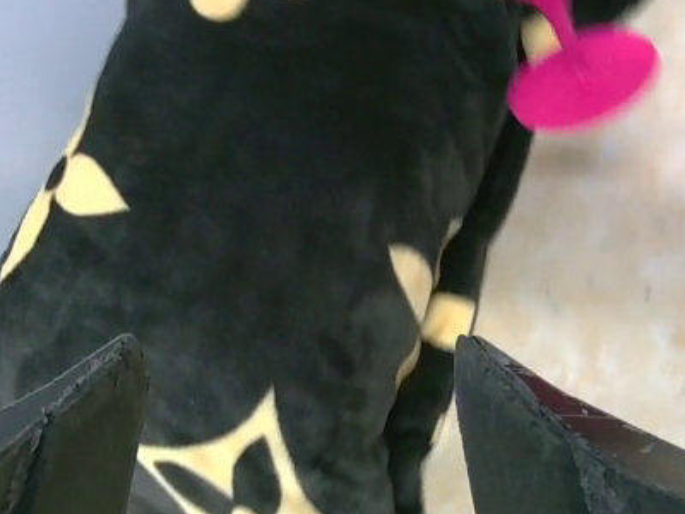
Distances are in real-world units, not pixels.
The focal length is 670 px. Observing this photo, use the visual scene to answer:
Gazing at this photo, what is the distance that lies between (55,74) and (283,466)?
1.226 ft

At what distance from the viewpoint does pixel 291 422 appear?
38.5 cm

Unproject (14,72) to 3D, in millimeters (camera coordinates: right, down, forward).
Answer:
(-261, -147, 515)

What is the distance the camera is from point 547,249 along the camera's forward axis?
0.46 m

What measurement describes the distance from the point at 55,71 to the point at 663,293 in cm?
48.1

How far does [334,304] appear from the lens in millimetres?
392

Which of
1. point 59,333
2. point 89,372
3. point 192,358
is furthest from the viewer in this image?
point 59,333

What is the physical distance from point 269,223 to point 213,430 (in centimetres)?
12.4

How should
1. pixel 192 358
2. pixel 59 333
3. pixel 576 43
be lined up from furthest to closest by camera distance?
pixel 59 333 > pixel 192 358 > pixel 576 43

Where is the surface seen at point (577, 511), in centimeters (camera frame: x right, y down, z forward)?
(2.9, 3.1, 8.4)

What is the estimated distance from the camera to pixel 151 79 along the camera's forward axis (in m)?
0.42

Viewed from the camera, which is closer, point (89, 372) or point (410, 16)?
point (89, 372)

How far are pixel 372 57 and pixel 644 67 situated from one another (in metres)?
0.15

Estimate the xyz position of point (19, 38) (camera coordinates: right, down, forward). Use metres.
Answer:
(-0.256, -0.173, 0.514)

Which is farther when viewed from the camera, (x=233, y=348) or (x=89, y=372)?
(x=233, y=348)

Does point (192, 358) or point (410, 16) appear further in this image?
point (410, 16)

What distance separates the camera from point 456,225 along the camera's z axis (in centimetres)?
47.9

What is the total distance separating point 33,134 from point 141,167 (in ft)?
0.61

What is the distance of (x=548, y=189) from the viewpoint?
47.9 cm

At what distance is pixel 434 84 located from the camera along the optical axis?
42.5 cm

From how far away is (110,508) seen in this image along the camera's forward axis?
0.12 metres

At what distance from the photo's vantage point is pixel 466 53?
17.20 inches

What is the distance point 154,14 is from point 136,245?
0.16 metres
